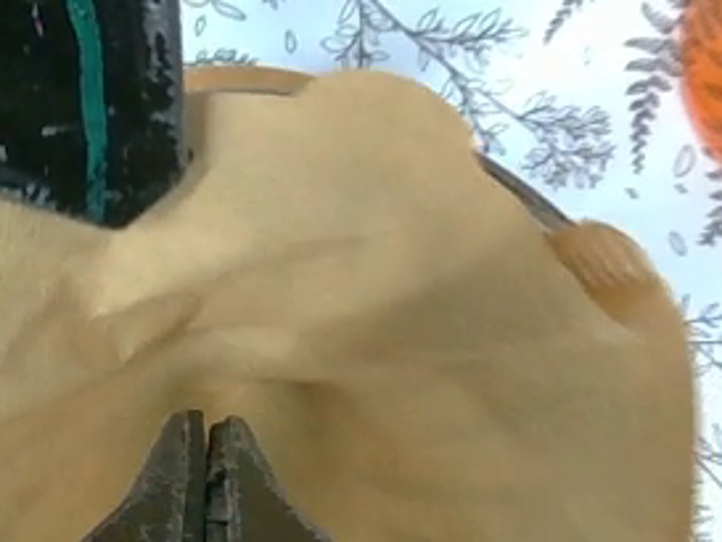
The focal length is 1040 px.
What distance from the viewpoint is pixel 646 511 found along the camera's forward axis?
129mm

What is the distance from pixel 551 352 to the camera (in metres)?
0.127

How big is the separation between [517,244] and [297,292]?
0.032m

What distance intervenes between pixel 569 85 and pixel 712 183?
0.159 ft

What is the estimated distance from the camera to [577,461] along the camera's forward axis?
0.432ft

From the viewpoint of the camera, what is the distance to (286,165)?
0.119 meters

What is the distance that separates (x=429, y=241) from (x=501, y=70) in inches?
6.58

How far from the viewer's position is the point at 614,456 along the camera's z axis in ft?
0.421

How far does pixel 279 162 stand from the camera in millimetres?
119

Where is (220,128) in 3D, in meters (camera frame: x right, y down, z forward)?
(-0.016, -0.016, 0.114)

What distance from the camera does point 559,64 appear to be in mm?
286

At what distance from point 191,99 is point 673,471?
0.070 metres

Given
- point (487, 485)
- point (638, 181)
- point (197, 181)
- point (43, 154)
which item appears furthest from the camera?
point (638, 181)

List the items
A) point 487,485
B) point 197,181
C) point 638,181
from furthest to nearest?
point 638,181 → point 487,485 → point 197,181

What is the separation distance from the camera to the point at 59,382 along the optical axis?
0.141 m

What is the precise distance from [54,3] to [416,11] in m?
0.199

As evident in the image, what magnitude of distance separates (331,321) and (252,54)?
0.485 feet

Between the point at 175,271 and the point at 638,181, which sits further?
the point at 638,181

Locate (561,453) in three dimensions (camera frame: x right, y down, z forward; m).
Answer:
(0.025, 0.023, 0.133)

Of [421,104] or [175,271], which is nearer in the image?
[421,104]

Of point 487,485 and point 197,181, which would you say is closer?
point 197,181

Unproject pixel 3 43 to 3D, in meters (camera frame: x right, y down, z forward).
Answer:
(-0.031, -0.020, 0.088)

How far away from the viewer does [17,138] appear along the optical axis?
0.316 feet
